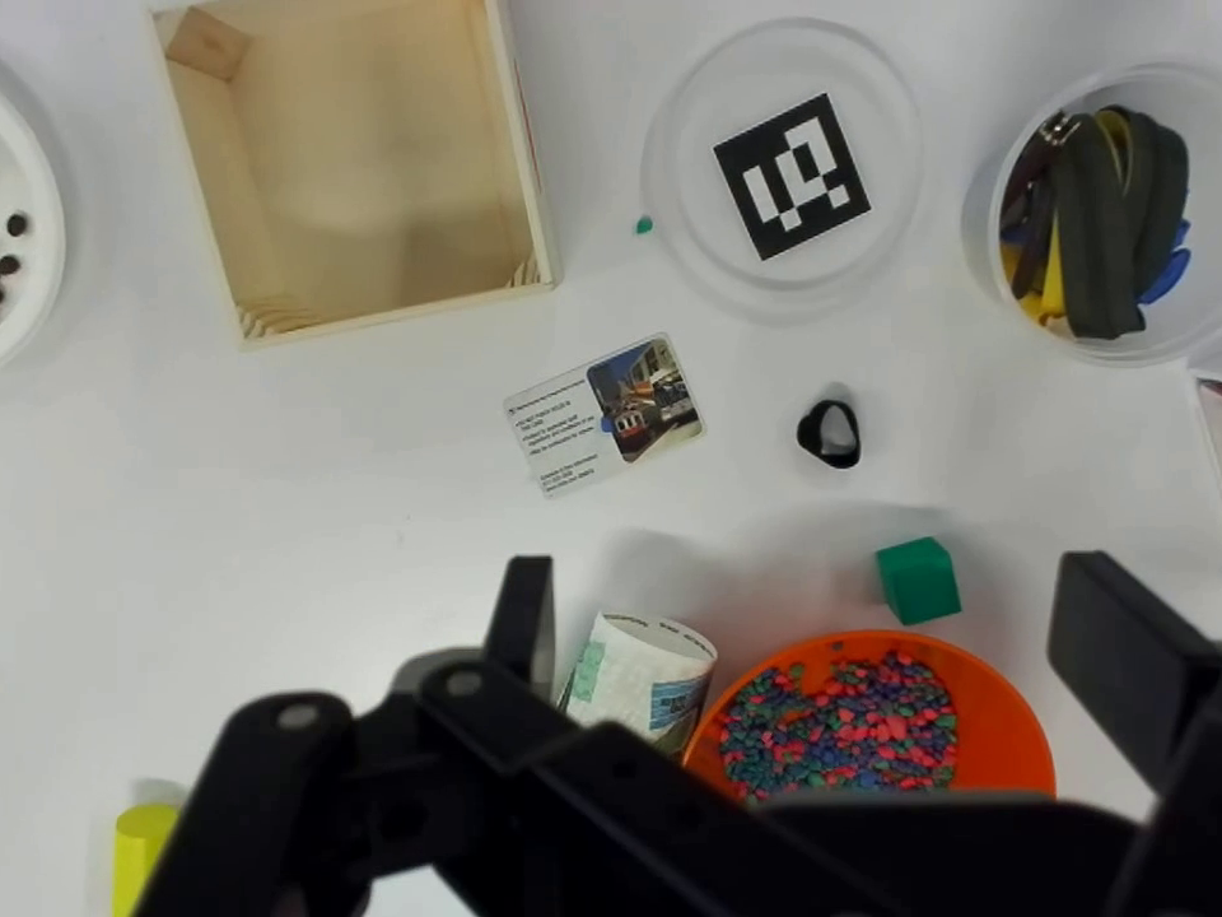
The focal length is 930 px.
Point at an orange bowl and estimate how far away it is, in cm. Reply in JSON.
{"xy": [1002, 753], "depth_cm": 46.4}
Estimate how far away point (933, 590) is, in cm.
45.4
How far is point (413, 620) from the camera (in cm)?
47.9
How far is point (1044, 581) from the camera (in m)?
0.471
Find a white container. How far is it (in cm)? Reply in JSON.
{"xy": [1189, 93], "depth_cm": 35.3}
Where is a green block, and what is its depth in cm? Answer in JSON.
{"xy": [917, 568], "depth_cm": 45.1}
